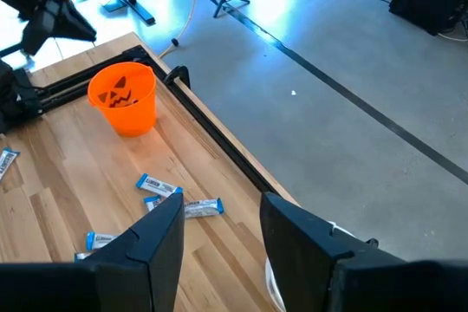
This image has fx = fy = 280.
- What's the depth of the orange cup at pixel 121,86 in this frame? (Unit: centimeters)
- 68.4 cm
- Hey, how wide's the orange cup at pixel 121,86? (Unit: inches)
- 5.5 in
